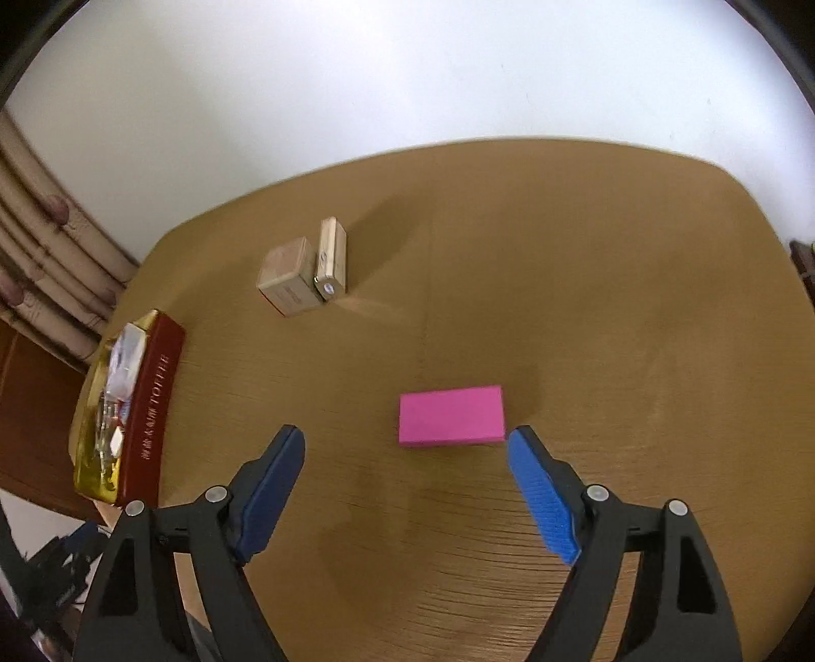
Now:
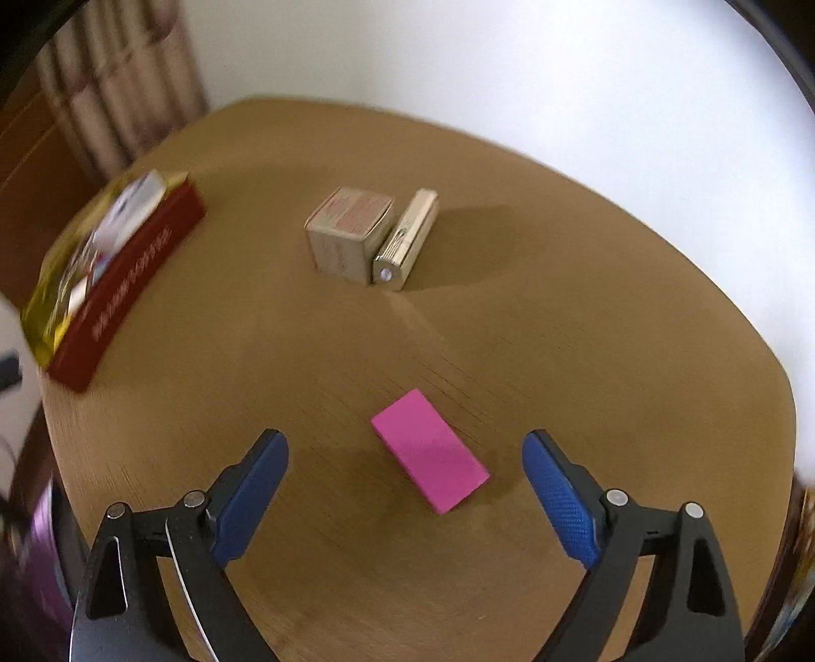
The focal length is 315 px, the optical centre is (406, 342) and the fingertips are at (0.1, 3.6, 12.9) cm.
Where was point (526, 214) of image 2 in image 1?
[410, 191]
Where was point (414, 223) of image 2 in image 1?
[329, 244]
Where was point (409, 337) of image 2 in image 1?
[375, 322]
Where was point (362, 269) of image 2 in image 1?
[311, 295]
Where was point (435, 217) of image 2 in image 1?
[344, 234]
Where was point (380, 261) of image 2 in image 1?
[319, 282]
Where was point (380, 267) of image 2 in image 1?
[321, 285]
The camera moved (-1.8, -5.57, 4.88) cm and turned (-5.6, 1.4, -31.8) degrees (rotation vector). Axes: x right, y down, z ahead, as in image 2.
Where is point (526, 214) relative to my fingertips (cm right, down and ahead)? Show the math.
In image 1: (410, 191)
Lens distortion: significant, but it mostly cancels in the depth
Without the rotation = (410, 191) rotated by (5.6, -1.4, 31.8) degrees = (494, 178)
Parallax in y = 178 - 214 = -36 px
Pixels from centre = 178 - 342 = -164 px
Depth = (focal length * move down - pixels from centre * move ahead) / parallax = (315 * (-5.57) - (-164) * 4.88) / (-36) = (-1754.55 - (-800.32)) / (-36) = -954.23 / (-36) = 26.5 cm
Right of the camera ~ 11.4 cm
Down from the camera ~ -12.2 cm
Offset = (right, down, depth) - fingertips = (11.4, -12.2, 26.5) - (0.1, 3.6, 12.9) = (11.3, -15.8, 13.6) cm
Between the fingers? no
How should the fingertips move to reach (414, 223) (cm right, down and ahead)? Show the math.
In image 1: (329, 244)
Lens distortion: small
Without the rotation = (329, 244) rotated by (5.6, -1.4, 31.8) degrees = (393, 180)
Parallax in y = 180 - 223 = -43 px
Pixels from centre = 180 - 342 = -162 px
Depth = (focal length * move down - pixels from centre * move ahead) / parallax = (315 * (-5.57) - (-162) * 4.88) / (-43) = (-1754.55 - (-790.56)) / (-43) = -963.99 / (-43) = 22.4 cm
Right of the camera ~ 0.6 cm
Down from the camera ~ -8.9 cm
Offset = (right, down, depth) - fingertips = (0.6, -8.9, 22.4) - (0.1, 3.6, 12.9) = (0.5, -12.5, 9.5) cm
Between the fingers? no
